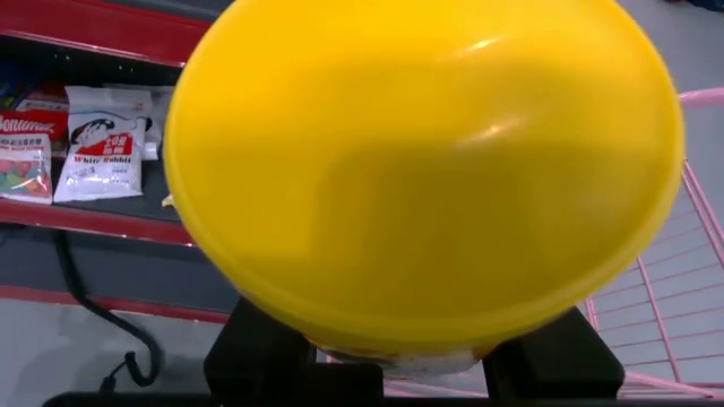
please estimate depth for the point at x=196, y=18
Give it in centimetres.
Approx. 30.0 centimetres.
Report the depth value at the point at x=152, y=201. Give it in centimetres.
Approx. 66.8 centimetres.
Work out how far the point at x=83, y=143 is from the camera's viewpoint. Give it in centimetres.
Approx. 65.6 centimetres.
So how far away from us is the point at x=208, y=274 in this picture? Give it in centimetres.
Approx. 102.6 centimetres.
